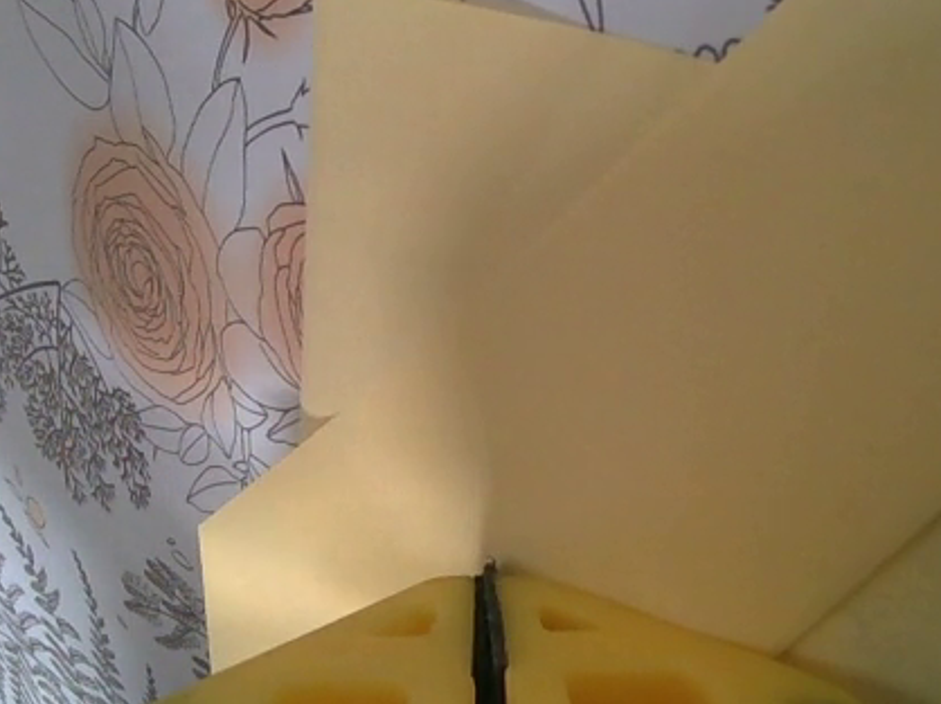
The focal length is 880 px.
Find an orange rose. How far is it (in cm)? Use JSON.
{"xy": [147, 248], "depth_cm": 12.1}
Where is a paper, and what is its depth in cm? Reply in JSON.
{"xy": [888, 230], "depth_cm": 5.7}
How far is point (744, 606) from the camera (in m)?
0.072
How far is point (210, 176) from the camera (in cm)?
10.6
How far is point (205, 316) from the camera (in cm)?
11.6
